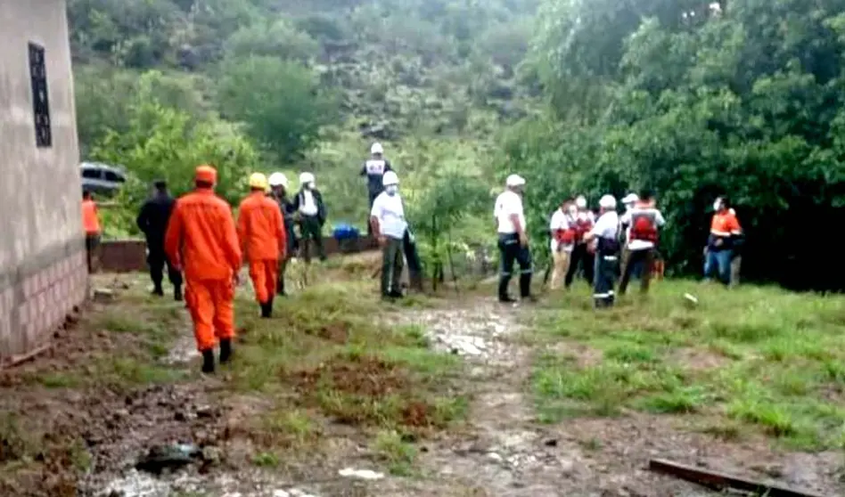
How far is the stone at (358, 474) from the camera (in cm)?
672.7
